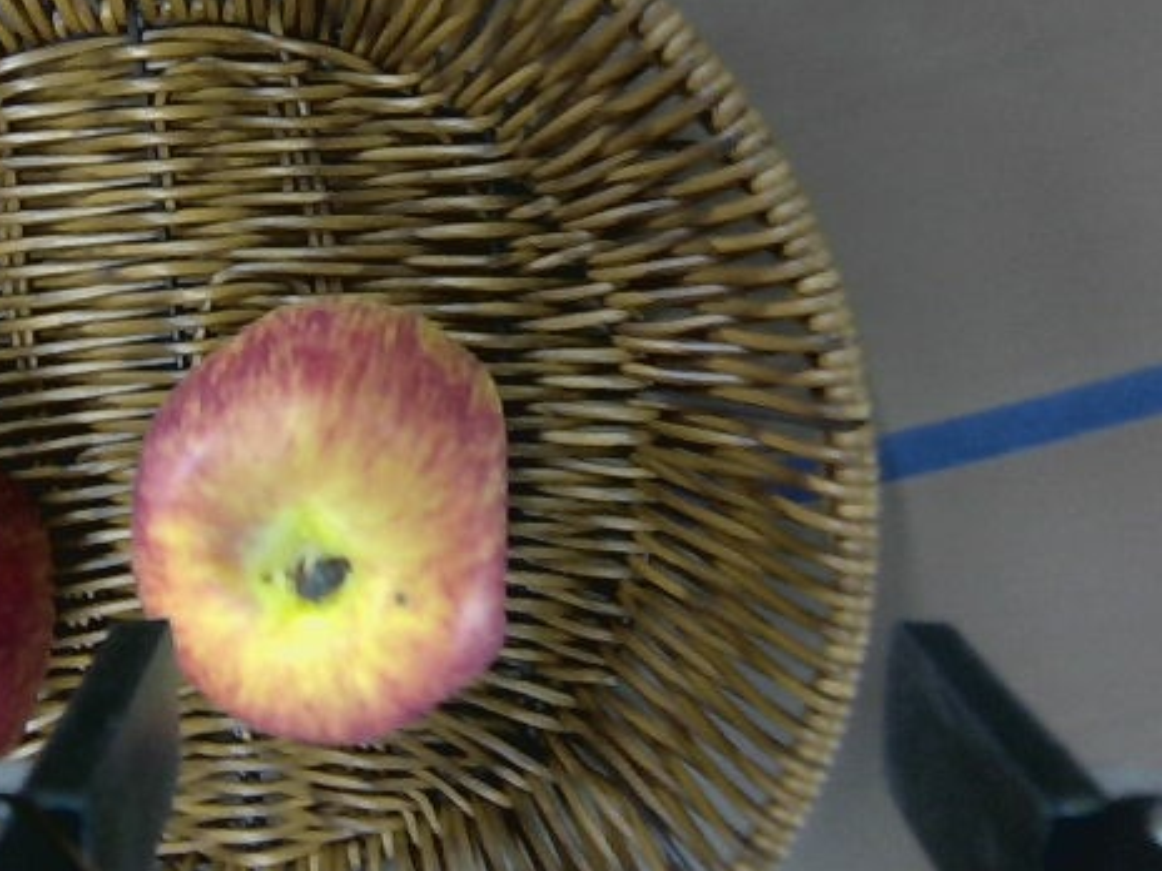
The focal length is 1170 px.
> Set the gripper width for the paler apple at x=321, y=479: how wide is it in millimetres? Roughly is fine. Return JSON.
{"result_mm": 60}
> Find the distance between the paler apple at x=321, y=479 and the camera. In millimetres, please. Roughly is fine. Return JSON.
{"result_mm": 175}
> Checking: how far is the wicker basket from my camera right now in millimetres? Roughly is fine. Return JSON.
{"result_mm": 234}
